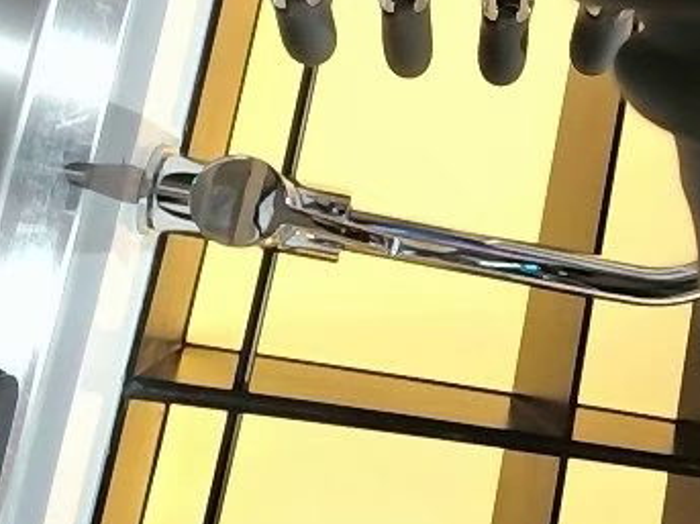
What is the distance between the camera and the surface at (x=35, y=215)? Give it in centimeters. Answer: Somewhere near 27cm.
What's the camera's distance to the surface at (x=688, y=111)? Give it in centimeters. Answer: I'd say 5cm.
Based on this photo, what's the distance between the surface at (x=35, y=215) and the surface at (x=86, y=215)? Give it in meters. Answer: That's roughly 0.02m.
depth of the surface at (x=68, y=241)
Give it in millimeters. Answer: Somewhere near 277mm.
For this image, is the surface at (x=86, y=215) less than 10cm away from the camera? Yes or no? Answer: no
